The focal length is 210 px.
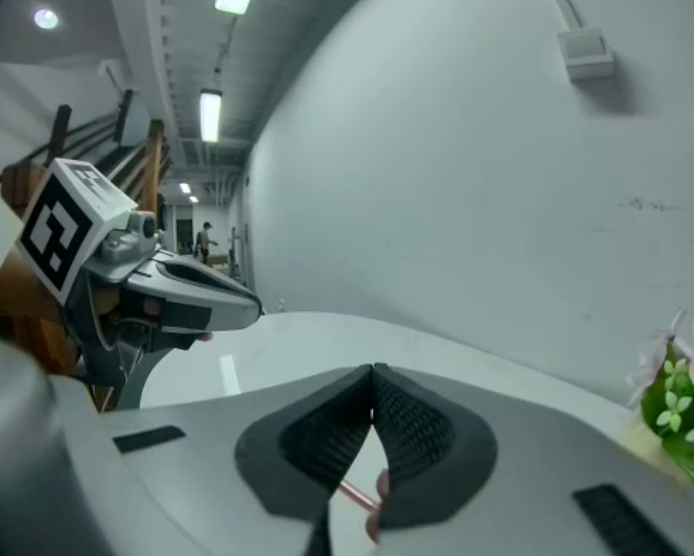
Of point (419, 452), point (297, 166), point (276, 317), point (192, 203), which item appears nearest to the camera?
point (419, 452)

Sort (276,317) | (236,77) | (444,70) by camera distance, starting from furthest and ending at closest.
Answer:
1. (236,77)
2. (276,317)
3. (444,70)

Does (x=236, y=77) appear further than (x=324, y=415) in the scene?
Yes

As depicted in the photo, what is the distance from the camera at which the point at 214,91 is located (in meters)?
1.387

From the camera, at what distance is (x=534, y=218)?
283mm

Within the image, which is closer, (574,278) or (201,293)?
(201,293)

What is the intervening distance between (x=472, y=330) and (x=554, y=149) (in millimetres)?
394

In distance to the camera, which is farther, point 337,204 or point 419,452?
point 337,204

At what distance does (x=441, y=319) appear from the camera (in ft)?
1.599

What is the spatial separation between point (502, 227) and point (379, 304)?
0.438m

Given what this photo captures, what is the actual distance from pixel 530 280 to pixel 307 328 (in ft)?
1.710

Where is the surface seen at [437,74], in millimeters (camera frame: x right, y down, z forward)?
(215, -516, 376)

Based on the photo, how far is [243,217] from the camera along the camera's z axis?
12.227 ft

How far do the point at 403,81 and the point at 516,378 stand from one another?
2.624ft

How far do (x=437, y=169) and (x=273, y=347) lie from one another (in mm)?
561

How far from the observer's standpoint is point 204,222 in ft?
14.361

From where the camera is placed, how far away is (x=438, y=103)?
1.303 ft

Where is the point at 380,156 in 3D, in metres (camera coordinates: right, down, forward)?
(0.099, -0.377, 0.597)

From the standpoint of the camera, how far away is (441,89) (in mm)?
379

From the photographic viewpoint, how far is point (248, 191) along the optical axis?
316.4 cm

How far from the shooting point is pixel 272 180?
1801mm

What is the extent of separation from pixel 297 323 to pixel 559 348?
23.84 inches

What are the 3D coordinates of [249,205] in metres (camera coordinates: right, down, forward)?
(-1.515, -1.073, 3.087)
